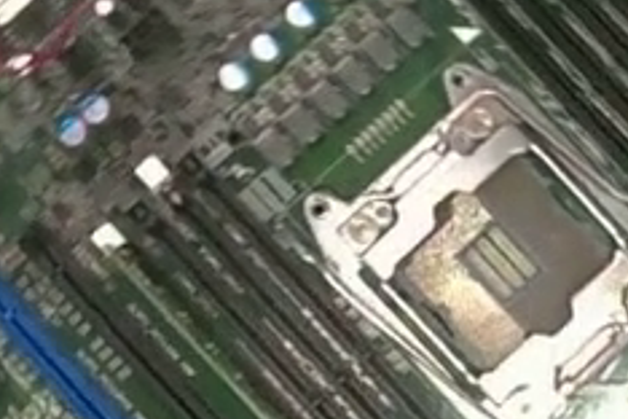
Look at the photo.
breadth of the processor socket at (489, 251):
8 centimeters
